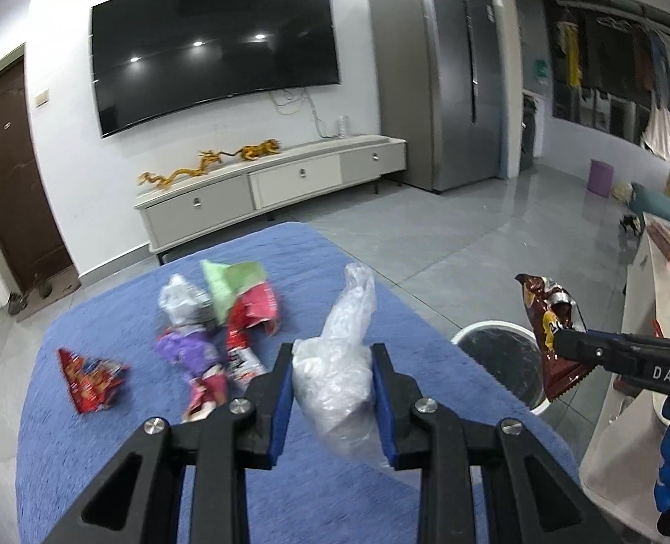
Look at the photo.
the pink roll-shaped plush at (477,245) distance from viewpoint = Not visible
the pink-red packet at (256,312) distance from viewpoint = 11.8 inches
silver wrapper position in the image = (183,307)
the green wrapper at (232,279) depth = 12.7 inches
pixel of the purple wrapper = (187,354)
